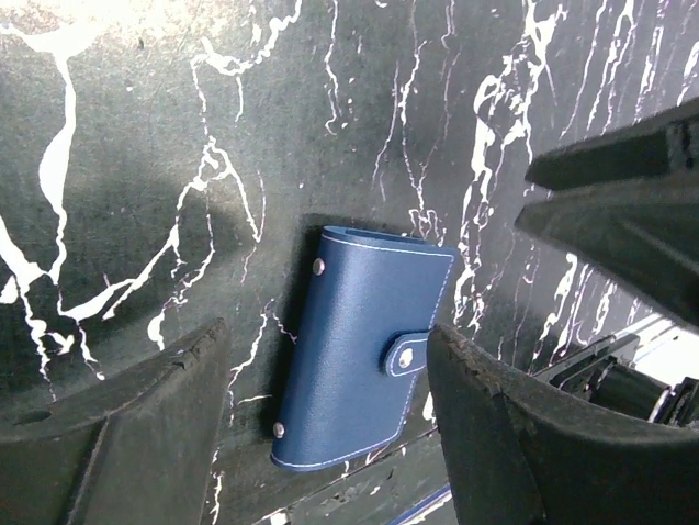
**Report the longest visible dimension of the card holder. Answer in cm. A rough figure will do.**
about 11cm

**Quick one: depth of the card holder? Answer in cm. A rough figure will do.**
about 19cm

